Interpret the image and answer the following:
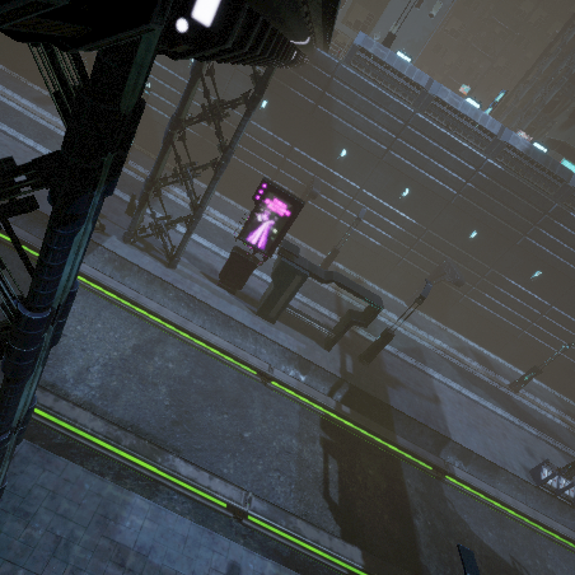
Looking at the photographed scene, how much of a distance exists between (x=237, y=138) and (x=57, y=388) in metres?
11.9

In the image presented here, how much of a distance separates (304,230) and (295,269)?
13.8 meters

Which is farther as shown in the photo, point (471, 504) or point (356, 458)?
point (471, 504)

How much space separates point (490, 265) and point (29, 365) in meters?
34.1

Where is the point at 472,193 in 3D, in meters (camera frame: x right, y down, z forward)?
(13.08, -6.70, 30.70)

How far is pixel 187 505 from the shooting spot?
12.4 meters

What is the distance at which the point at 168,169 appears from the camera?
98.6 feet

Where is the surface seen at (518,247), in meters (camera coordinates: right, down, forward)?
(17.15, -3.01, 32.53)

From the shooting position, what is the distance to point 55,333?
20.8 feet

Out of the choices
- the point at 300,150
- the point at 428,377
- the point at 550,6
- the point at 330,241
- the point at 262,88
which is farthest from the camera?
the point at 550,6

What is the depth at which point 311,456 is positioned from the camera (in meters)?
17.2

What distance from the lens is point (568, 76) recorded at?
133ft

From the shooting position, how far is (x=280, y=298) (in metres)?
20.6

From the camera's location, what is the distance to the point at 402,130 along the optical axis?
1150 inches

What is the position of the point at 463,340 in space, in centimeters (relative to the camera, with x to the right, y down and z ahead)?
(1452, 442, 3563)

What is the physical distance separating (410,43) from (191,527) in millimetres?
42483

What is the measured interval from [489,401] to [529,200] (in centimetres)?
1437

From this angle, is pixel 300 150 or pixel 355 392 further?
pixel 300 150

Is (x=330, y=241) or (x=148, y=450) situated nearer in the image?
(x=148, y=450)

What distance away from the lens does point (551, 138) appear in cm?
4189

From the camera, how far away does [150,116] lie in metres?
29.5

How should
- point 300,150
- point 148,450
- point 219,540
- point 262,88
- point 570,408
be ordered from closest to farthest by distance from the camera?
point 219,540, point 148,450, point 262,88, point 300,150, point 570,408

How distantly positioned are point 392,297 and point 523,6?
163ft
